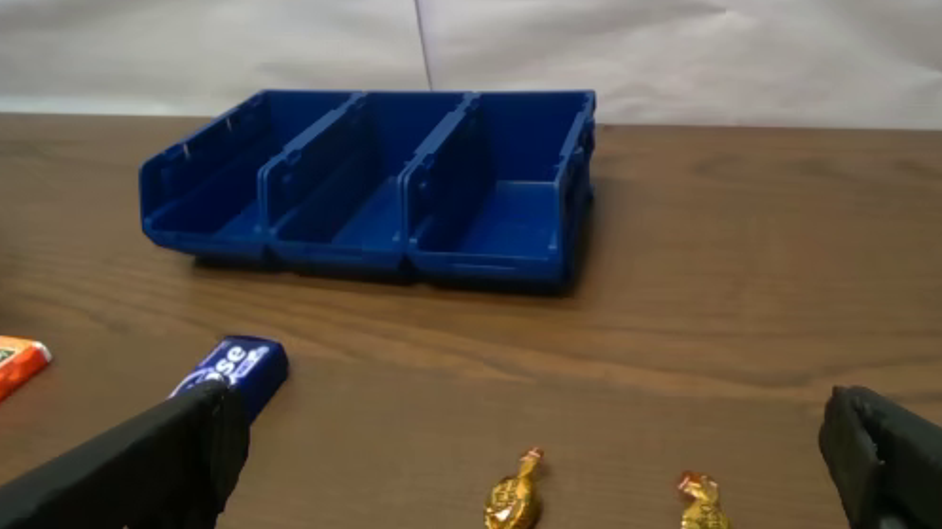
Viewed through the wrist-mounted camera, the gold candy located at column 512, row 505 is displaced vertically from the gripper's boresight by 160 mm down.
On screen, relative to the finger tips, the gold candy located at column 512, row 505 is lower.
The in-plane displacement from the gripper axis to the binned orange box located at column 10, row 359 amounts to 309 mm left and 176 mm down.
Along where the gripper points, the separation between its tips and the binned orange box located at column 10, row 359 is 189 mm.
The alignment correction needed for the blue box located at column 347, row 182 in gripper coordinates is 154 mm left and 141 mm down.
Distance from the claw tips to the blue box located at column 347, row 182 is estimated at 405 mm.
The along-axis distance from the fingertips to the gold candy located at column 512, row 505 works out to 92 mm.
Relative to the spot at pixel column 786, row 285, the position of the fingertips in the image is lower.
